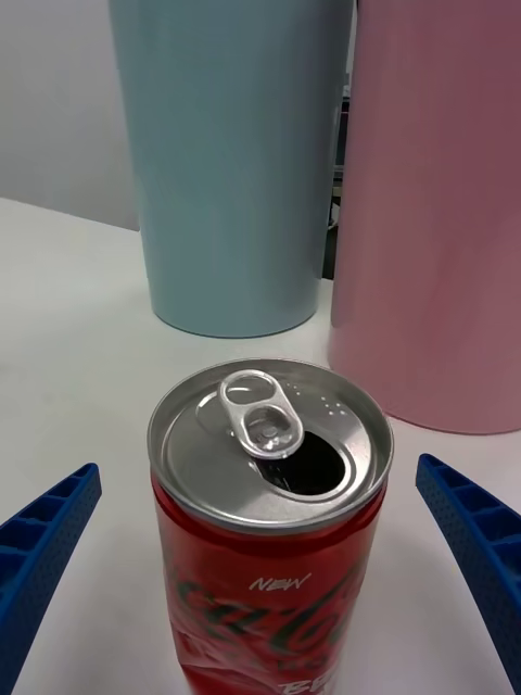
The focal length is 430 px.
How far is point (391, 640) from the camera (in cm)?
14.9
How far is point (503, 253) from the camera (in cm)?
18.4
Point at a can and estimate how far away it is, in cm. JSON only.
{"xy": [268, 507], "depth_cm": 7.7}
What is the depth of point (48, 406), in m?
0.26
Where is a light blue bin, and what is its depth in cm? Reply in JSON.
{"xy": [232, 136], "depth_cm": 25.0}
